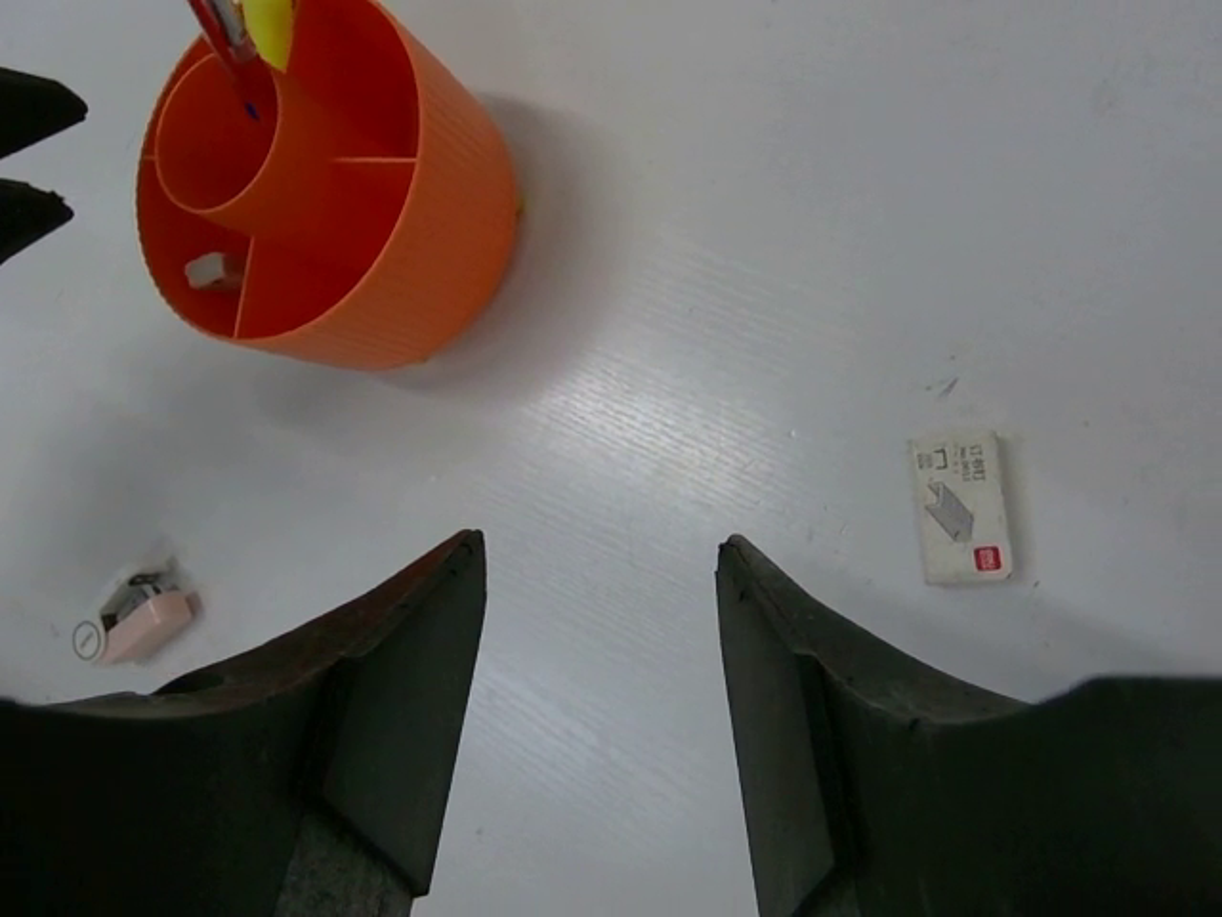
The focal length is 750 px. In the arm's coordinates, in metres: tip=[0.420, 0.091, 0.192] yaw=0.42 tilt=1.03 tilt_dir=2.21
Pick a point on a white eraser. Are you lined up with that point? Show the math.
White eraser: at (961, 507)
Spot straight below the gripper: (759, 547)
Gap right in the picture ≈ 0.076 m
Gap up in the picture ≈ 0.014 m
Picture right, in the arm's axes = (cos(yaw), sin(yaw)) = (cos(0.42), sin(0.42)) = (0.913, 0.408)
Picture up, in the arm's axes = (-sin(yaw), cos(yaw)) = (-0.408, 0.913)
Move = gap right × picture right + gap up × picture up = 0.076 × (0.913, 0.408) + 0.014 × (-0.408, 0.913) = (0.064, 0.044) m
Goal = tip + move = (0.420, 0.091) + (0.064, 0.044) = (0.484, 0.135) m
Distance to move = √(0.064² + 0.044²) = 0.078 m
Lined up (within 0.02 m)? 0.078 ≥ 0.02, so no
